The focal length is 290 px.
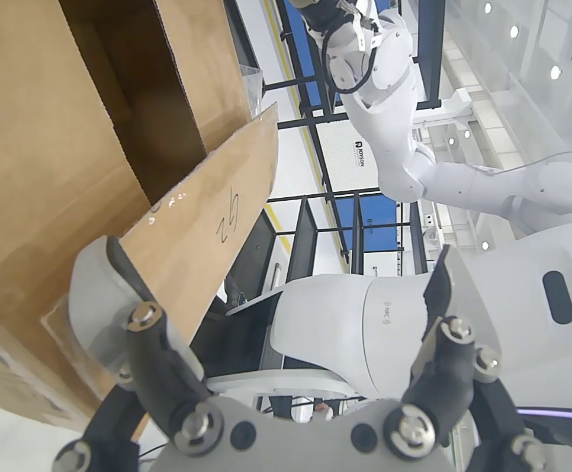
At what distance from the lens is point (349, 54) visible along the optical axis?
30.5cm

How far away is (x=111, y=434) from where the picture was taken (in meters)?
0.070

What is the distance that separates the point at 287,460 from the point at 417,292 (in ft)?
1.515

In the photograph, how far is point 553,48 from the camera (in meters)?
3.696

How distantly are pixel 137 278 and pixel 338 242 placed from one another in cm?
393.2

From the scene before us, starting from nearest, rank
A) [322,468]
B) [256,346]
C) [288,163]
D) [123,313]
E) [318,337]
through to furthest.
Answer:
[322,468]
[123,313]
[318,337]
[256,346]
[288,163]

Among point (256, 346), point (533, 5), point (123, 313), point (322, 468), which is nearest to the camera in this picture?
point (322, 468)

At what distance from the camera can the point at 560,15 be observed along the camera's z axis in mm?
3391

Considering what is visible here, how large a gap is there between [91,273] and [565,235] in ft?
1.662

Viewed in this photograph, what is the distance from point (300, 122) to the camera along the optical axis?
102.4cm

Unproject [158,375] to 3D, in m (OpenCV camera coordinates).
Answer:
(-0.030, 0.033, 0.068)

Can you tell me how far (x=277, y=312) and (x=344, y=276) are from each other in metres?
0.155

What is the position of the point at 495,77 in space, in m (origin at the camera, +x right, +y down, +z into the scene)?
(3.800, -2.885, 4.747)

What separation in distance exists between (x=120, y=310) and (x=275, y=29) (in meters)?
3.061

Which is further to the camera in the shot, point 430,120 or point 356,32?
point 430,120

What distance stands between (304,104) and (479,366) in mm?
3367

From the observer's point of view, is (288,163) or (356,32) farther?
(288,163)

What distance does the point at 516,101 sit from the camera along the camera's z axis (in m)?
4.399

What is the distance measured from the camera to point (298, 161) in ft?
10.248

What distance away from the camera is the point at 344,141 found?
3393 millimetres

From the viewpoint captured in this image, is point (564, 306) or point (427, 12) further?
point (427, 12)

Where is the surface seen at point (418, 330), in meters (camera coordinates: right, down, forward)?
(0.202, 0.144, 0.416)

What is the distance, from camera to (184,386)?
68 mm
